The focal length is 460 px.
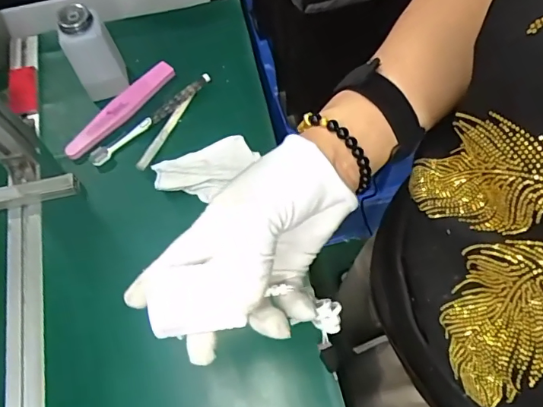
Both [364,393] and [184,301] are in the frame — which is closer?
[184,301]

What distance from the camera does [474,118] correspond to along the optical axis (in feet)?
0.722

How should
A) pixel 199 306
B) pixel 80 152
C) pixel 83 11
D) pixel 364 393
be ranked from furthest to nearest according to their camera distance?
pixel 364 393, pixel 80 152, pixel 83 11, pixel 199 306

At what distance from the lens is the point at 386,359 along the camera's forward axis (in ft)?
1.734

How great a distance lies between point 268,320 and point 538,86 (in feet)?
0.595

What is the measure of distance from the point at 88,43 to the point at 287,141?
351 mm

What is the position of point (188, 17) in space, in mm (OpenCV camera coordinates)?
(-119, -268, 663)

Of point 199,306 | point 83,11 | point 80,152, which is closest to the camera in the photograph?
point 199,306

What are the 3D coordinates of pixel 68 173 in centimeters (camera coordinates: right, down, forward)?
(-24.6, -3.6, 56.2)

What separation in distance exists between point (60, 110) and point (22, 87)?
0.187ft

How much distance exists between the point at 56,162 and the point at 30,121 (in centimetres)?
7.4

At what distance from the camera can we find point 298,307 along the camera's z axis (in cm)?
27.4

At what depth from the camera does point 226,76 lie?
0.623m

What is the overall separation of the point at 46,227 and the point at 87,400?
8.03 inches

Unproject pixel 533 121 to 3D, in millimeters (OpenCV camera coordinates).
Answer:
(105, -33, 185)

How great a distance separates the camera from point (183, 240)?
0.992 ft

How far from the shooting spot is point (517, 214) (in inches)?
8.27

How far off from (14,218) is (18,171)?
58 millimetres

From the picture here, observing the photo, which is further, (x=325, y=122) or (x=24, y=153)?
(x=24, y=153)

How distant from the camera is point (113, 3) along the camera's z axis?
29.61 inches

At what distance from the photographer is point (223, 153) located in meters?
0.571

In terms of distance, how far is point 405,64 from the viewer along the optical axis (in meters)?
0.316
